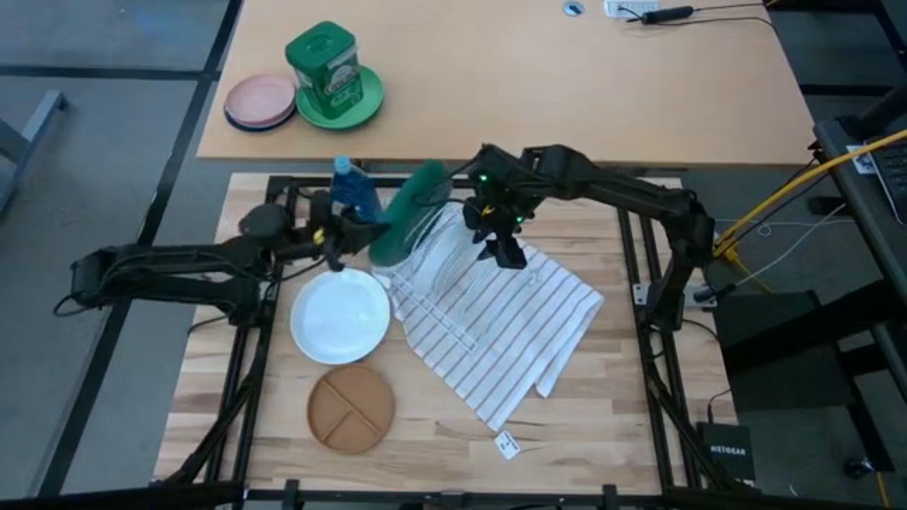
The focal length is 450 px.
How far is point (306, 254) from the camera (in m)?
0.79
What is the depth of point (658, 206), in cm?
65.4
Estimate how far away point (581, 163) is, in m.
0.67
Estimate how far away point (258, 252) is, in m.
0.76
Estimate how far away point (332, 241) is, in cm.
70.5
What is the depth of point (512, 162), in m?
0.70
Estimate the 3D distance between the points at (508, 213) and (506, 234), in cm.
5.4
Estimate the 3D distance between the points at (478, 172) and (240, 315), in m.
0.58
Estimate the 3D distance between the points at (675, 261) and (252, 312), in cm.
80.5
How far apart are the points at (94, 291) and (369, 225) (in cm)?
44.4
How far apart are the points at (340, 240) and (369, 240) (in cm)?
5.0
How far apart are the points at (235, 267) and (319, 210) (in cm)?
17.6
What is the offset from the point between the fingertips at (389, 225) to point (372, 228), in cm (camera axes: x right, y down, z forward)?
-2.8, 0.6, -1.1
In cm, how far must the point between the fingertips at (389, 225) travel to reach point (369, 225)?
3.4
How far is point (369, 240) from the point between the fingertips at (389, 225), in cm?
4.2
